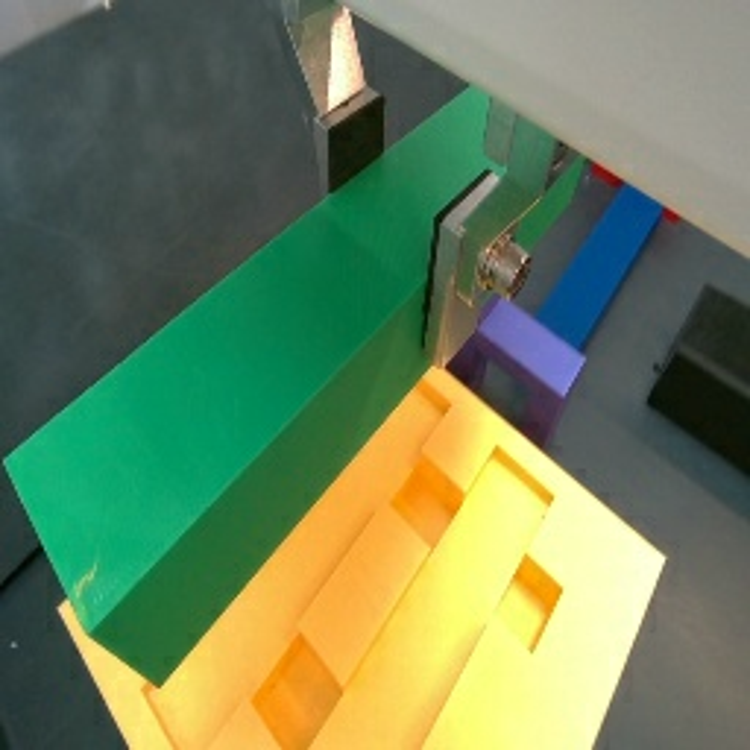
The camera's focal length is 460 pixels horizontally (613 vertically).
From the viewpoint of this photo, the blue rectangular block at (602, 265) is 37.2 cm away.
